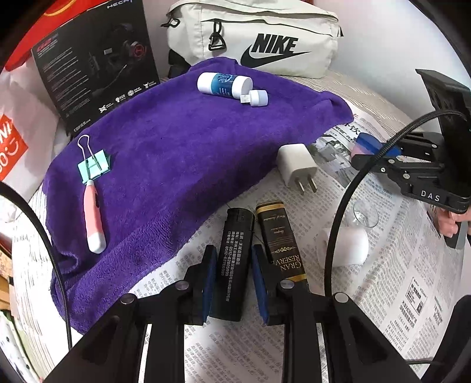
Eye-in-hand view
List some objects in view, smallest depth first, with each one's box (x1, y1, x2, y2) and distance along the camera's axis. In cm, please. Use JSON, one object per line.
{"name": "white plastic cylinder", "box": [317, 227, 369, 268], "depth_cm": 9.6}
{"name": "small white plastic cap", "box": [87, 232, 106, 254], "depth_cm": 11.8}
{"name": "pink white pen", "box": [84, 179, 106, 254], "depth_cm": 11.9}
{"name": "white power adapter", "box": [277, 143, 318, 194], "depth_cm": 13.5}
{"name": "mint green binder clip", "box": [77, 134, 111, 184], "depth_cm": 16.1}
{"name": "purple towel", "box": [43, 57, 353, 334], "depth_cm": 17.4}
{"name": "small white plastic cap", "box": [232, 76, 253, 100], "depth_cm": 19.7}
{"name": "small white plastic cap", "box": [241, 90, 268, 107], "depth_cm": 20.0}
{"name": "white plastic cylinder", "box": [197, 72, 253, 100], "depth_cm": 20.4}
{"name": "small white plastic cap", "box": [197, 72, 218, 94], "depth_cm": 21.3}

